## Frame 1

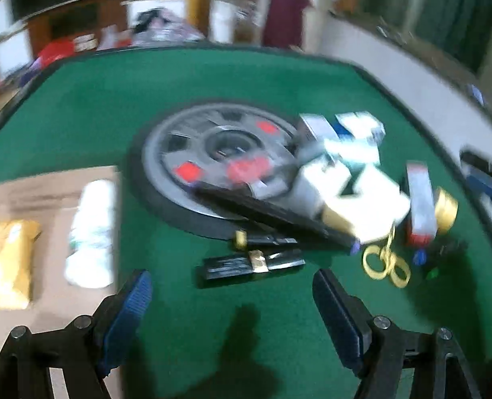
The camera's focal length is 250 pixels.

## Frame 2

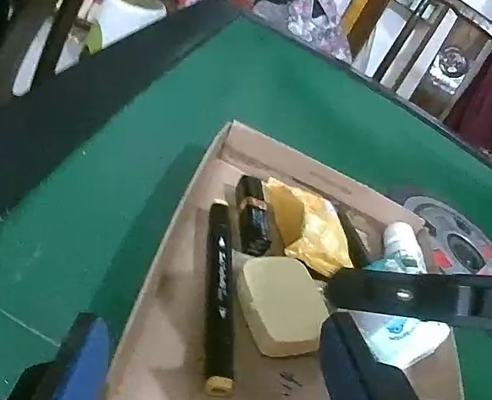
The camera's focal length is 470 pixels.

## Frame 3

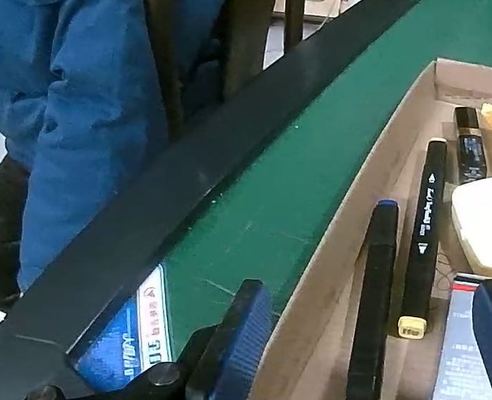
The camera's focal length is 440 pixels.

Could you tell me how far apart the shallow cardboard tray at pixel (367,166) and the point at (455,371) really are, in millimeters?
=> ~120mm
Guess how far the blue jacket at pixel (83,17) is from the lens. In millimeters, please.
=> ~339mm
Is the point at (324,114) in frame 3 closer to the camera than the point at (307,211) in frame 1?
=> nope
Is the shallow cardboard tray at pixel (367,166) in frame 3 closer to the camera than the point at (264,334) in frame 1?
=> nope
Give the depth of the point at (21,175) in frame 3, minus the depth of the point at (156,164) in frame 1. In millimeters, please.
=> 404mm
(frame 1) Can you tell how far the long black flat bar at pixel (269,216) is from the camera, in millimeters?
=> ~189mm
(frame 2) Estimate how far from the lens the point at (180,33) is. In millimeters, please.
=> ~582mm
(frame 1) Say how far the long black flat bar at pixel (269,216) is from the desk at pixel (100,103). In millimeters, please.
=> ~306mm
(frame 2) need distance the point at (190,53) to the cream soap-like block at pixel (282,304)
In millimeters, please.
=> ~379mm
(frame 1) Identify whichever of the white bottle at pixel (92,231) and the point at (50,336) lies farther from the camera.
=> the white bottle at pixel (92,231)
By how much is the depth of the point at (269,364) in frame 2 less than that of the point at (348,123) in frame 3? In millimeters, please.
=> 70mm
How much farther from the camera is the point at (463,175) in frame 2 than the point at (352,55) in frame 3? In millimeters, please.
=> 284mm
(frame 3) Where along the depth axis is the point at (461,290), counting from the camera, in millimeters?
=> ~166mm
